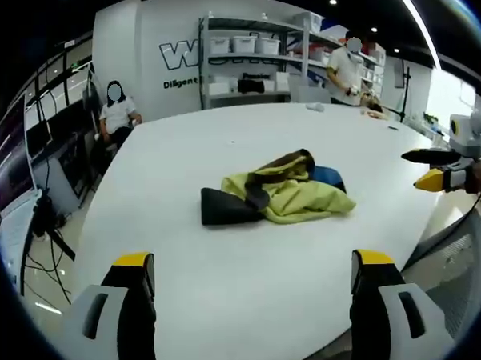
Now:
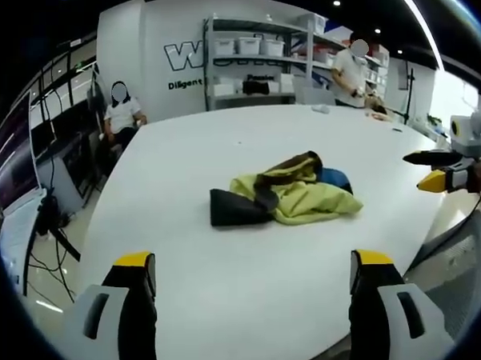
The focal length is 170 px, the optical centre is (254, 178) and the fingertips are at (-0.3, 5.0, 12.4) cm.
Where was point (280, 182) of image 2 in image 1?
[271, 181]
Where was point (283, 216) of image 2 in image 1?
[274, 215]
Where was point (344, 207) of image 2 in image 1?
[336, 206]
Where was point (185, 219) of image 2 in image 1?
[178, 218]
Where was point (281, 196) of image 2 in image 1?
[272, 195]
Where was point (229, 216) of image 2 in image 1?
[220, 215]
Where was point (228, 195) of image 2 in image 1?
[219, 194]
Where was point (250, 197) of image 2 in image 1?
[242, 196]
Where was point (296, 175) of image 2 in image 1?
[288, 173]
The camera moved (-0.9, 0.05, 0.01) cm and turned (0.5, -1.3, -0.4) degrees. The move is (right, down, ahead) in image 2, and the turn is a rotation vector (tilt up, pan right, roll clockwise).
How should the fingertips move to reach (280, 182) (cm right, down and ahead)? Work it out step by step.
In image 1: (271, 181)
Lens distortion: small
Without the rotation = (271, 181) rotated by (-0.5, 1.3, 0.4) degrees = (275, 183)
Parallax in x = 275 - 280 = -5 px, too small to triangulate
Estimated depth ≈ 32.8 cm
Right of the camera = (x - centre x) * depth / focal length = (280 - 254) * 32.8 / 170 = 5.0 cm
Down from the camera = (y - centre y) * depth / focal length = (182 - 178) * 32.8 / 170 = 0.8 cm
Offset = (right, down, depth) - fingertips = (5.0, 0.8, 32.8) - (-0.3, 5.0, 12.4) = (5.3, -4.2, 20.4) cm
Between the fingers? no
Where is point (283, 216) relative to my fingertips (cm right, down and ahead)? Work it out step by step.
In image 1: (274, 215)
Lens distortion: small
Without the rotation = (274, 215) rotated by (-0.5, 1.3, 0.4) degrees = (278, 217)
Parallax in x = 278 - 283 = -5 px, too small to triangulate
Estimated depth ≈ 29.8 cm
Right of the camera ≈ 5.3 cm
Down from the camera ≈ 6.8 cm
Offset = (right, down, depth) - fingertips = (5.3, 6.8, 29.8) - (-0.3, 5.0, 12.4) = (5.6, 1.8, 17.4) cm
Between the fingers? no
